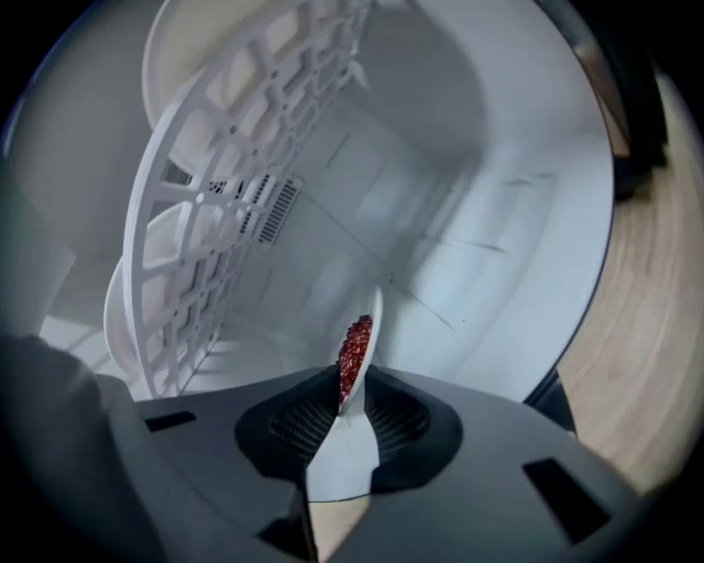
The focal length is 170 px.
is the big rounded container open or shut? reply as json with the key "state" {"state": "open"}
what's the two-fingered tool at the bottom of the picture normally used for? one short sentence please it's used for grasping and moving objects.
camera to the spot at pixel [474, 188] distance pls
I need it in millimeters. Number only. 129
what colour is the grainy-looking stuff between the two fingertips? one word red
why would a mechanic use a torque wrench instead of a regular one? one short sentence it lets them tighten a bolt to a specific torque.
